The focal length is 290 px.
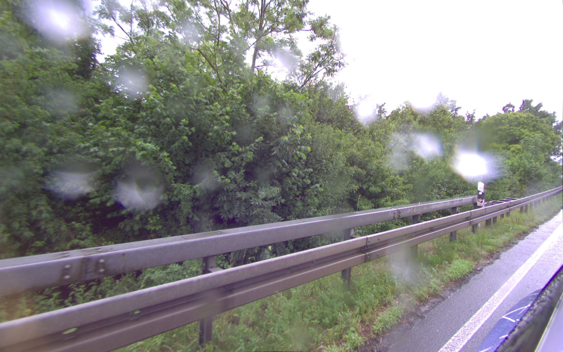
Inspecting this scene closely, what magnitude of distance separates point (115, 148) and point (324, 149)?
3.88m

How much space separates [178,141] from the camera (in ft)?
15.9

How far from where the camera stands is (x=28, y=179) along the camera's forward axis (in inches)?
144

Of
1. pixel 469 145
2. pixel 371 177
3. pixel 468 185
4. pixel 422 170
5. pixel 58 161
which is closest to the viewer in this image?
pixel 58 161

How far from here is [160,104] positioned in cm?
463

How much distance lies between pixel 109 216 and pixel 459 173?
1100 centimetres

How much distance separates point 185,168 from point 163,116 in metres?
0.95

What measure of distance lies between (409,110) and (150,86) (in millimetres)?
16771

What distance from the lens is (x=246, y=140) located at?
5.41 meters

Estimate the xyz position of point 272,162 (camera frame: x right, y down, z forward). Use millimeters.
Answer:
(-93, -161, 5027)

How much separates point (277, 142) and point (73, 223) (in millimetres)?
3587

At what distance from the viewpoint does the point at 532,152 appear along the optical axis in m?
23.4

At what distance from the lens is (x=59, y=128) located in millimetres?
4351

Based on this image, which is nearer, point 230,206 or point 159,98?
point 159,98

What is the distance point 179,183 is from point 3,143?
7.80 feet

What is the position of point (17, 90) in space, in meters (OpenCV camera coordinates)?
(-3.78, -1.15, 4.24)

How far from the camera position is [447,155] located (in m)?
12.3

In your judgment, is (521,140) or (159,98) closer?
(159,98)

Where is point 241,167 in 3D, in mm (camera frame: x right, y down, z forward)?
(-590, -75, 4724)

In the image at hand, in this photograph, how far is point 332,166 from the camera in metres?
5.64

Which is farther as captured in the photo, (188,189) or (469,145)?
(469,145)

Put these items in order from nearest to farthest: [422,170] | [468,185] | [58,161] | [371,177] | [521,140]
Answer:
[58,161] < [371,177] < [422,170] < [468,185] < [521,140]

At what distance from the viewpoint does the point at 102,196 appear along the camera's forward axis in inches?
158
